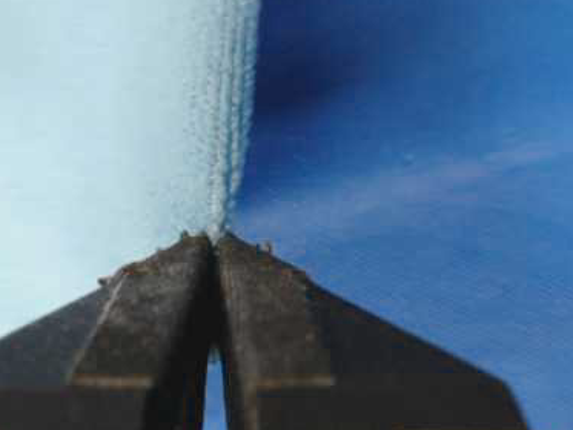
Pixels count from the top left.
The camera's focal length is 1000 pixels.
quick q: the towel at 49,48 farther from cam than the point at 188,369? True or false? True.
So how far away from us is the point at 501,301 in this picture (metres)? It's about 0.260 m away.
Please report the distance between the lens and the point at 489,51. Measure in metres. About 0.259 m.
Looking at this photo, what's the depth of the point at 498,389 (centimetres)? Approximately 8.7 cm.
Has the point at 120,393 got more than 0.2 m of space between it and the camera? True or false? False.
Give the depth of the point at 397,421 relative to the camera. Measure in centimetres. Estimated at 8.2 cm.
